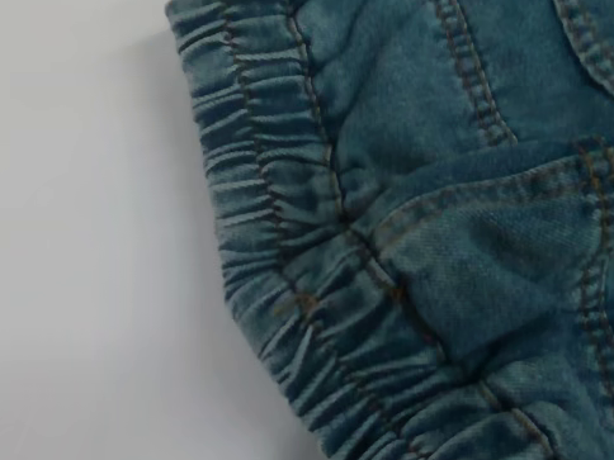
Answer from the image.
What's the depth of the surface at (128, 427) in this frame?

9.7in

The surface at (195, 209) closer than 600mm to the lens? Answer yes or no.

yes

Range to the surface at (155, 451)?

9.5in

